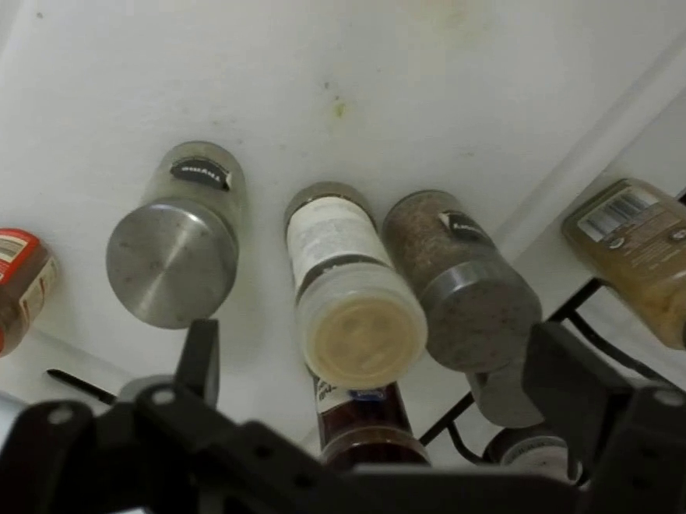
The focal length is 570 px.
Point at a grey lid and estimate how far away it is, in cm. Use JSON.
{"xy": [174, 244], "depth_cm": 19.1}
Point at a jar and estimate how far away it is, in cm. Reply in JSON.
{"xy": [675, 265], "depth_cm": 25.6}
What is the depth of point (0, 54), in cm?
25.1
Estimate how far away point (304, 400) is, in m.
0.348
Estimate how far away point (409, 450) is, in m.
0.233
